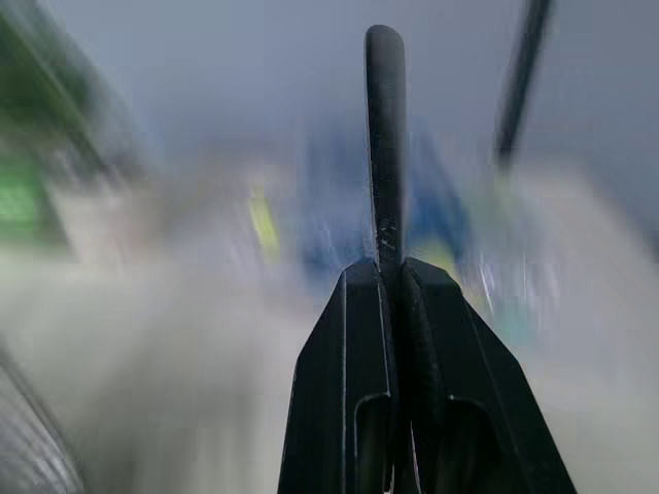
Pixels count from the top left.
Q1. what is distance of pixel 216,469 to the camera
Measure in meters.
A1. 0.235

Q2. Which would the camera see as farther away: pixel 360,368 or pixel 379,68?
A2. pixel 379,68

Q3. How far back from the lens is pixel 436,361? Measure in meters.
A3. 0.061

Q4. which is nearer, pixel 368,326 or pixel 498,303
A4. pixel 368,326

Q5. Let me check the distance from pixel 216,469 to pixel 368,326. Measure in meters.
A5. 0.217

